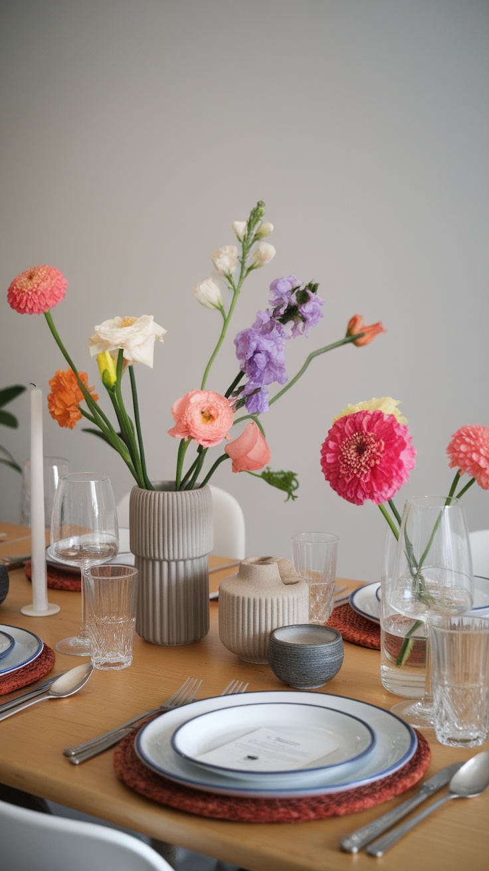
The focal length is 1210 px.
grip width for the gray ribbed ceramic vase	0.3 ft.
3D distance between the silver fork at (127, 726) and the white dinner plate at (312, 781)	0.7 ft.
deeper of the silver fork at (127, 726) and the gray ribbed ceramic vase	The gray ribbed ceramic vase.
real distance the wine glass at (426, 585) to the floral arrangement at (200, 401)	1.1 ft.
